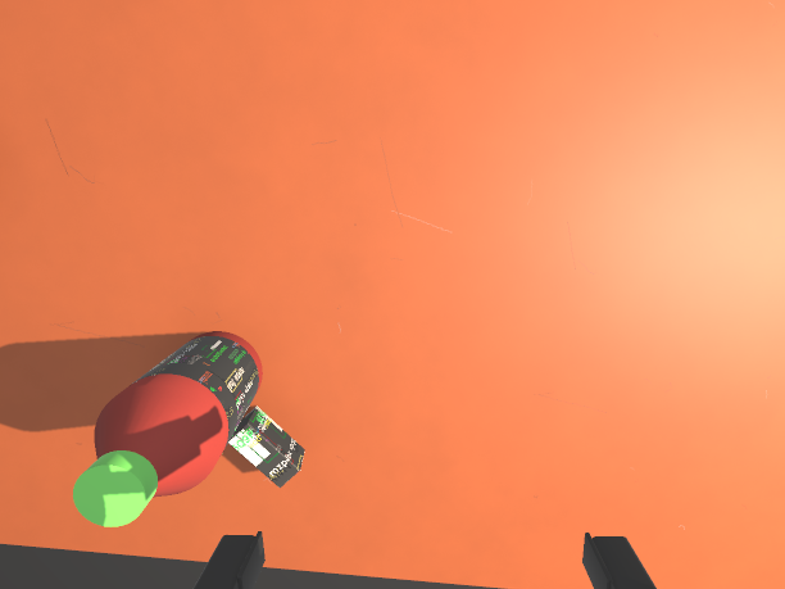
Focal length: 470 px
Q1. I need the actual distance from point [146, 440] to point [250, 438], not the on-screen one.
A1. 0.127 m

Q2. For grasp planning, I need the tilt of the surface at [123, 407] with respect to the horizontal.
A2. 60°

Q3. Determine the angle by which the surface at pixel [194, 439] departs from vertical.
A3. 30°

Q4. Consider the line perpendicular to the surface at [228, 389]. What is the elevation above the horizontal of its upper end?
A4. 0°

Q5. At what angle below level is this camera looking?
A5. 80°

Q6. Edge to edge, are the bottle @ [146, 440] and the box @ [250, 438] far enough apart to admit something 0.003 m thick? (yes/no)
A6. yes

